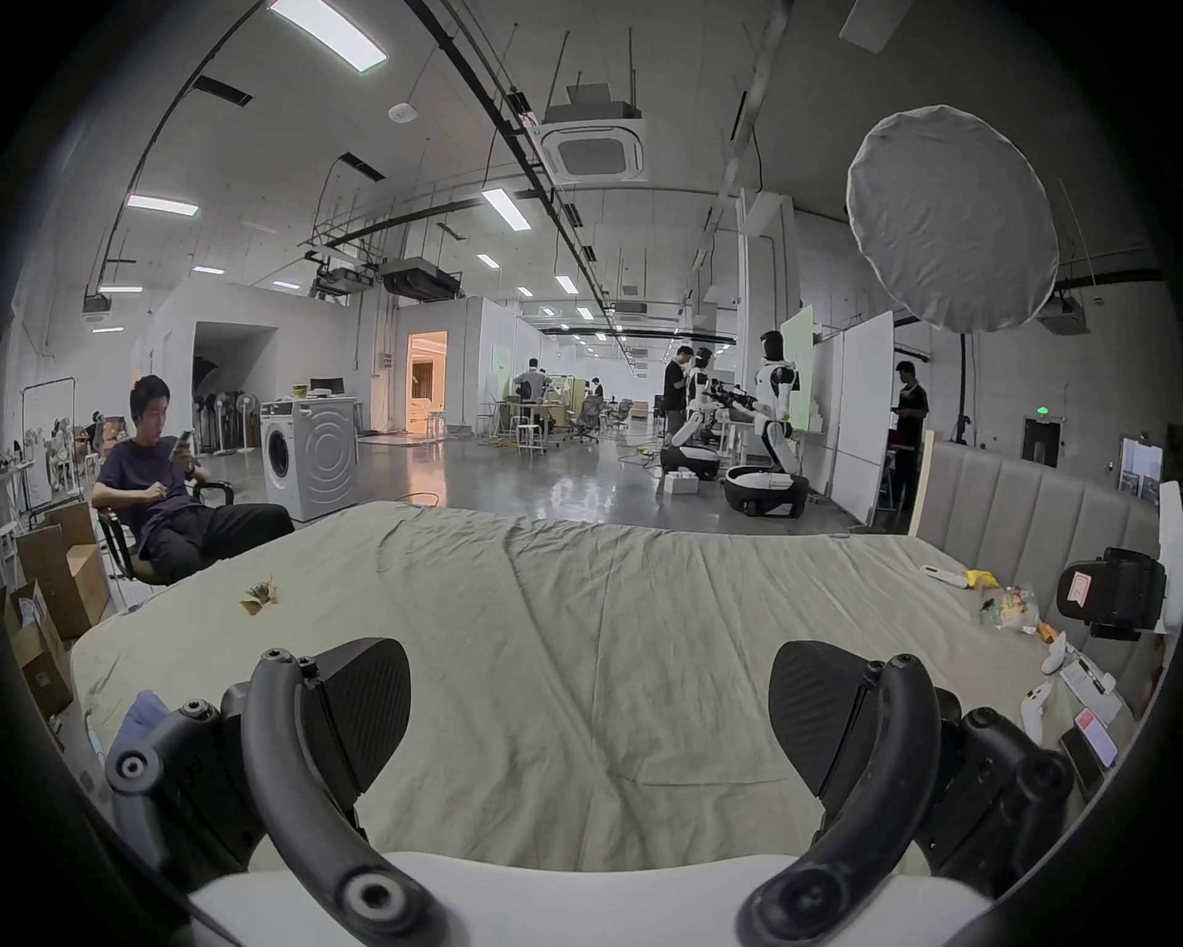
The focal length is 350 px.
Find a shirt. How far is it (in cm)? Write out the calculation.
Pixel: (675, 396)
Edge pixels: (674, 360), (674, 410)
Span in the image = 410 - 360 = 50 px
True span: about 66.7 cm
Distance = focal length * true span / span in the image = 350 * 66.7 / 50 = 466.9 cm
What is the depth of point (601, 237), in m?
6.359
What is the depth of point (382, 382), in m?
6.454
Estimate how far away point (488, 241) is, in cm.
611.2
